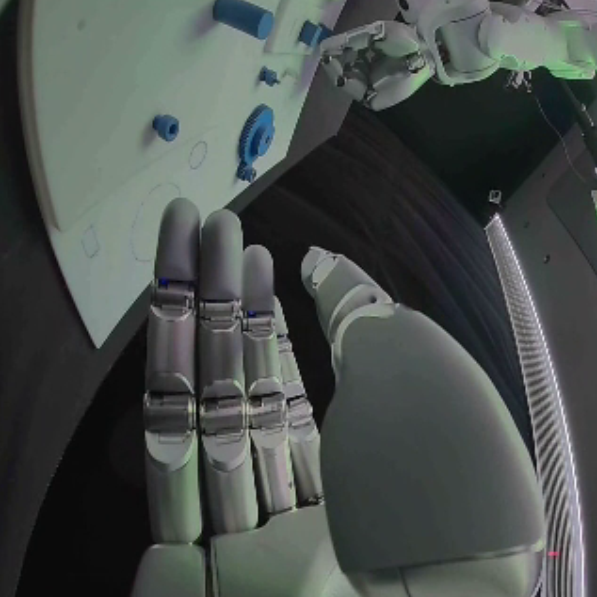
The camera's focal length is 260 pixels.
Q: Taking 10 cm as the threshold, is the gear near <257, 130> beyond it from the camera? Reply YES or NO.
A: YES
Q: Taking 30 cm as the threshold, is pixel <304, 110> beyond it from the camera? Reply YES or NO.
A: YES
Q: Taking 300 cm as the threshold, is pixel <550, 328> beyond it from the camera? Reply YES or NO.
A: NO
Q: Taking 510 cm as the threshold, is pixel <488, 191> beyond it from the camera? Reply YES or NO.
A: NO
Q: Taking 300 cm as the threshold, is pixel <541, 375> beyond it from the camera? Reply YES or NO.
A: NO
